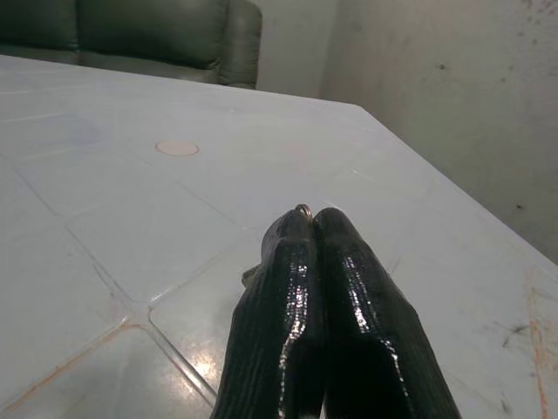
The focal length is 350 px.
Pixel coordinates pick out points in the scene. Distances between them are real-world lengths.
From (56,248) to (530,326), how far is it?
0.320 m

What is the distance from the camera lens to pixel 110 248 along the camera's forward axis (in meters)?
0.237

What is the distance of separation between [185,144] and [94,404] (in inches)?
12.52

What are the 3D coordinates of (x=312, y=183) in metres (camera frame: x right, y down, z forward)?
(0.037, -0.024, 0.391)

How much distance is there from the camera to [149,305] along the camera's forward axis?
20.0cm

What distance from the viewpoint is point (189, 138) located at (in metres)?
0.447

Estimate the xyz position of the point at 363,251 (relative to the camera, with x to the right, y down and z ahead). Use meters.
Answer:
(0.018, 0.010, 0.074)

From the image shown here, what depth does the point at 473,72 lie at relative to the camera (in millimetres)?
791

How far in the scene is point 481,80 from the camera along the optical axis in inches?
30.60

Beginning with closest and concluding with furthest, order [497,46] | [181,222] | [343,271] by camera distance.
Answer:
[343,271] → [181,222] → [497,46]

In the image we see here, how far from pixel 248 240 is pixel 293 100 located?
542mm

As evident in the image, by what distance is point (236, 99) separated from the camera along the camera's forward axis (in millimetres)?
694

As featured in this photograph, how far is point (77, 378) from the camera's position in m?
0.158

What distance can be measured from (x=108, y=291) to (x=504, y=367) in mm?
233

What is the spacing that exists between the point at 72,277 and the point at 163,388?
0.309 feet

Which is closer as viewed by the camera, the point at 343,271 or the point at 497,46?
the point at 343,271

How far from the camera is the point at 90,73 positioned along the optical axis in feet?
2.289

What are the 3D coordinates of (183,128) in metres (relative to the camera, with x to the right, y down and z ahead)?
(-0.127, -0.102, 0.472)

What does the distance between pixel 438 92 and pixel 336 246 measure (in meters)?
0.916

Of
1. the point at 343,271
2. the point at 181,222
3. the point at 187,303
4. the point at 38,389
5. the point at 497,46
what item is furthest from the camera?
the point at 497,46

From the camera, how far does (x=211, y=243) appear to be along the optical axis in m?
0.262

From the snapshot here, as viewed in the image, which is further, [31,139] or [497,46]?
[497,46]

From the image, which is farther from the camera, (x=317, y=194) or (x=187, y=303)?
(x=317, y=194)
